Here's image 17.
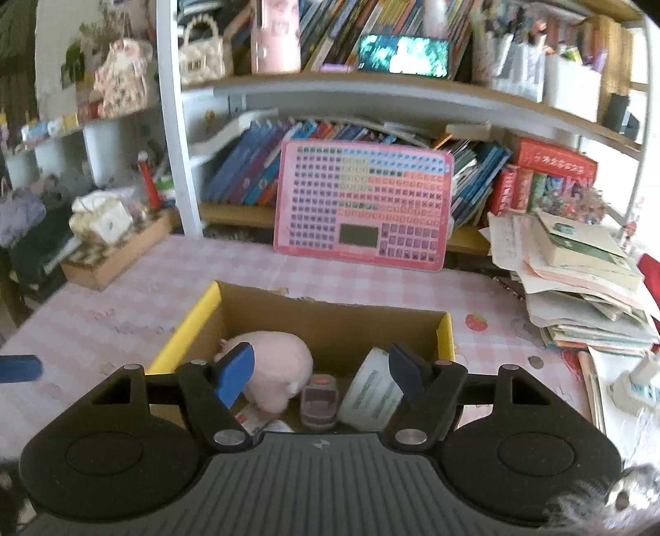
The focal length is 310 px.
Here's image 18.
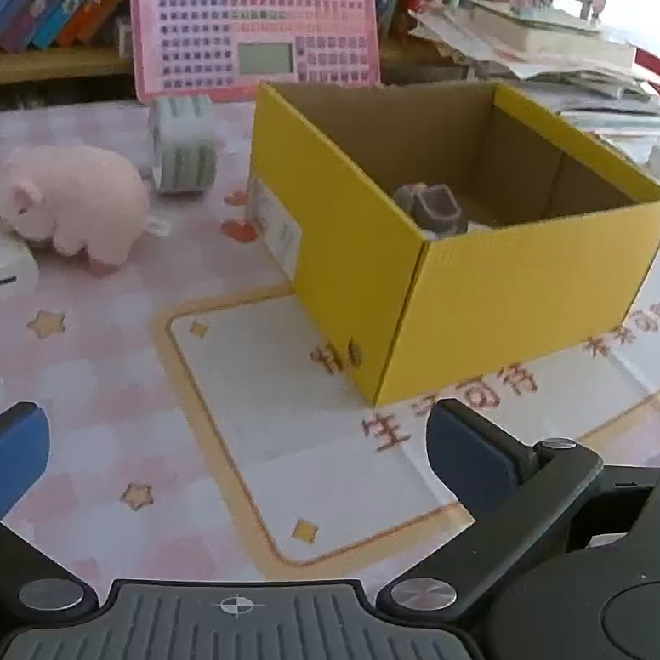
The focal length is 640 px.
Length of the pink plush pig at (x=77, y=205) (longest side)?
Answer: 10.7cm
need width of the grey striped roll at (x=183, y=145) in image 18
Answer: 5.2cm
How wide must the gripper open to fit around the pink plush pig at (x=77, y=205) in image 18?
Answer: 7.4cm
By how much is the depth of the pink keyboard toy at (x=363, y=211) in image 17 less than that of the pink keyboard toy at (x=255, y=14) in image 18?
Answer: 18.5cm
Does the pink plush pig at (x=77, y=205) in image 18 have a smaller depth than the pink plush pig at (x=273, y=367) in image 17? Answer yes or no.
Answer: no
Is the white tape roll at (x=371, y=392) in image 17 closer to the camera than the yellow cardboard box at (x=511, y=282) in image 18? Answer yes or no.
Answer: yes
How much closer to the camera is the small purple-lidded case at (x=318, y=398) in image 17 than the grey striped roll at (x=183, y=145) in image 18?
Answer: 21.3cm
